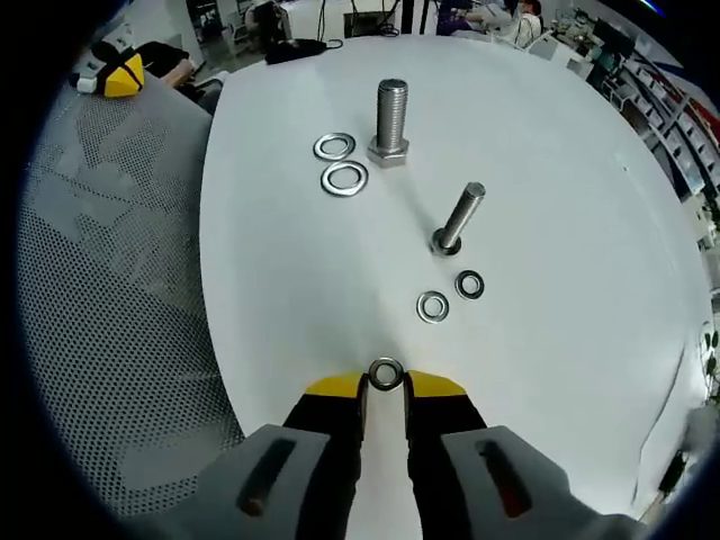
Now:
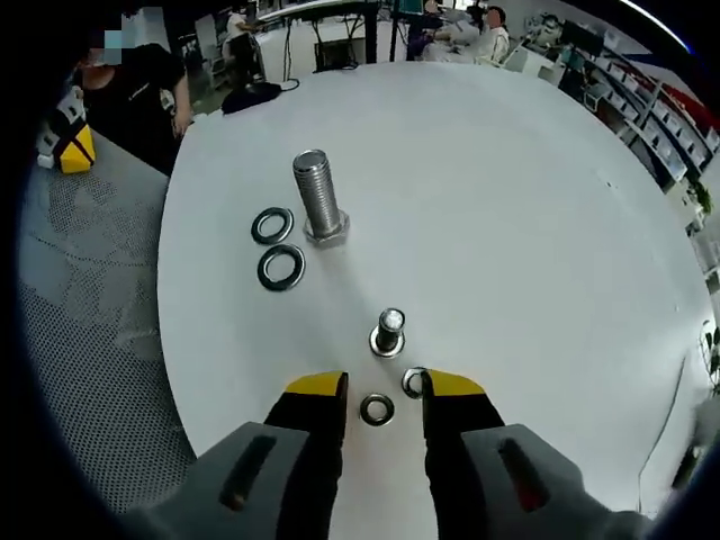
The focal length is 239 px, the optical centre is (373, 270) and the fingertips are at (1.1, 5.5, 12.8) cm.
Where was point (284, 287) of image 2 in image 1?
[348, 194]
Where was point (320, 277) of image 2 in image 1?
[382, 188]
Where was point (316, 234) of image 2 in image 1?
[381, 152]
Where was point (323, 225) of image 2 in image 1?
[389, 144]
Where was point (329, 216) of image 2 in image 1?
[396, 137]
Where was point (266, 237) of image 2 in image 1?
[328, 156]
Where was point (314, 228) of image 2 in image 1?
[380, 147]
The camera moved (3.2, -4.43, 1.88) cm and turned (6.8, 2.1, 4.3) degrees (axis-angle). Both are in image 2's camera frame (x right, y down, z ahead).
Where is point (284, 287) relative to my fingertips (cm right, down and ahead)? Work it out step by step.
Match in image 1: (348, 194)
Lens distortion: small
With the camera's turn undone = (348, 194) rotated by (-6.8, -2.1, -4.3) degrees = (336, 226)
Shift in y = 226 - 287 = -61 px
Pixels from centre = 226 - 270 = -44 px
Depth = (focal length × move down - pixels from centre × move ahead) / shift = (239 × (-4.43) - (-44) × 1.88) / (-61) = (-1058.77 - (-82.72)) / (-61) = -976.05 / (-61) = 16.0 cm
Right of the camera ≈ -6.3 cm
Down from the camera ≈ 1.2 cm
From the fingertips = (right, down, depth) - fingertips = (-6.3, 1.2, 16.0) - (1.1, 5.5, 12.8) = (-7.4, -4.3, 3.2) cm
Between the fingers? no
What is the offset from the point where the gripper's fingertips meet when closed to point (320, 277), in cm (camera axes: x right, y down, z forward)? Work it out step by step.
Match in image 1: (382, 188)
Lens distortion: small
With the camera's turn undone = (382, 188) rotated by (-6.8, -2.1, -4.3) degrees = (368, 218)
Shift in y = 218 - 277 = -59 px
Pixels from centre = 218 - 270 = -52 px
Depth = (focal length × move down - pixels from centre × move ahead) / shift = (239 × (-4.43) - (-52) × 1.88) / (-59) = (-1058.77 - (-97.76)) / (-59) = -961.01 / (-59) = 16.3 cm
Right of the camera = (x - centre x) × depth / focal length = (320 - 373) × 16.3 / 239 = -3.6 cm
Down from the camera = (y - centre y) × depth / focal length = (277 - 270) × 16.3 / 239 = 0.5 cm
From the fingertips = (right, down, depth) - fingertips = (-3.6, 0.5, 16.3) - (1.1, 5.5, 12.8) = (-4.7, -5.0, 3.5) cm
Between the fingers? no
